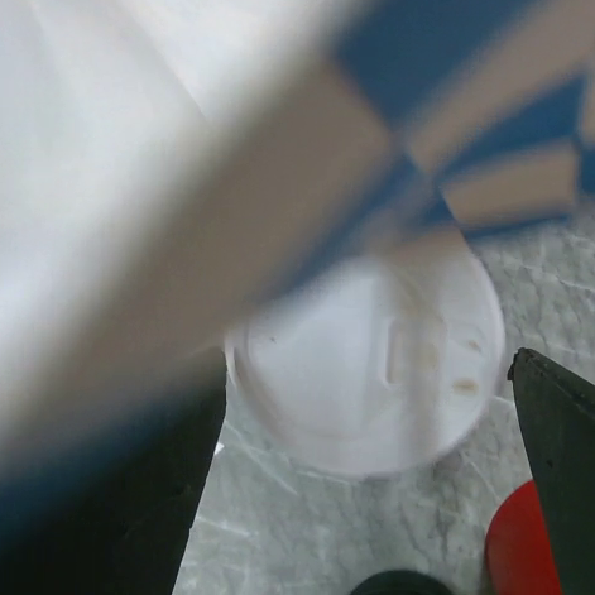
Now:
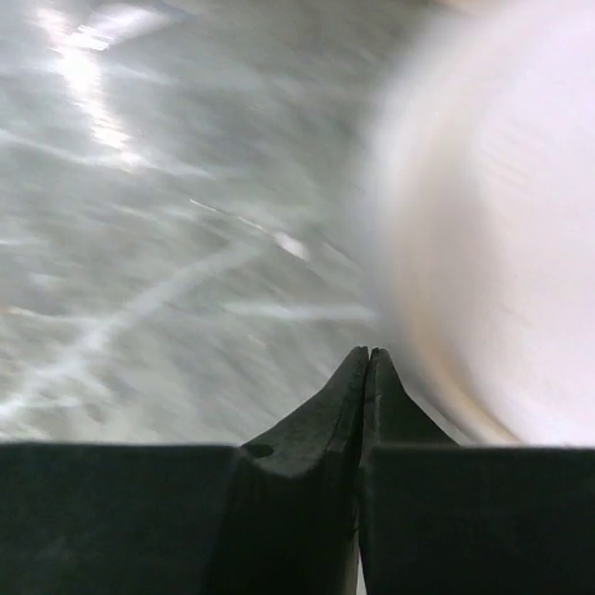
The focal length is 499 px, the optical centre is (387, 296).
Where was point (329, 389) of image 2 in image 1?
on the gripper
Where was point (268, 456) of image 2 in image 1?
on the gripper
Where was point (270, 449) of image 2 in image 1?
on the gripper
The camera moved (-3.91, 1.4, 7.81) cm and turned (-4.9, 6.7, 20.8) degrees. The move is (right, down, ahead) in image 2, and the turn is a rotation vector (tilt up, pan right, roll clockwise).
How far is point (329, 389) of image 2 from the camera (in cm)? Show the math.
In image 1: it moves with the camera, so can't triangulate
Depth by eye ~ 10.8 cm
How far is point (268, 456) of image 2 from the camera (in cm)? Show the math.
In image 1: it moves with the camera, so can't triangulate
Depth by eye ~ 7.0 cm
